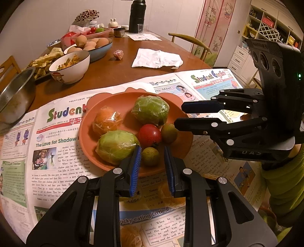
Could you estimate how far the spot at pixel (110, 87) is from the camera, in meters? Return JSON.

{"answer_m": 0.222}

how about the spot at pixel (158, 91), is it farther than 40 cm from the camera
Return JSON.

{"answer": false}

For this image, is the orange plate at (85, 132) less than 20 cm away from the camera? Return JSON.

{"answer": true}

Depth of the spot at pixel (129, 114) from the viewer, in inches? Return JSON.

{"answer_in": 7.4}

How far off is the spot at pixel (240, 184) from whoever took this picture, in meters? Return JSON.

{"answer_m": 0.135}

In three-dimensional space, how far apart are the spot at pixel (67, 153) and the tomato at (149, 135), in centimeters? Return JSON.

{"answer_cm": 12.6}

